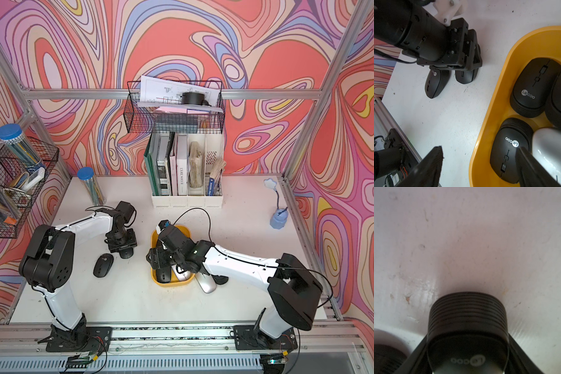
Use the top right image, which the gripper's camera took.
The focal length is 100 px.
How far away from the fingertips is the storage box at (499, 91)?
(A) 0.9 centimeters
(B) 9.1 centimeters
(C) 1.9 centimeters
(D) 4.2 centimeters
(B) 9.1 centimeters

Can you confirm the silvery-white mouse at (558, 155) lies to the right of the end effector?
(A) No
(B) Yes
(B) Yes

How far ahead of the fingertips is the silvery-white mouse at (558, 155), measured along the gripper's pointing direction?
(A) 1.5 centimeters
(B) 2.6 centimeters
(B) 2.6 centimeters

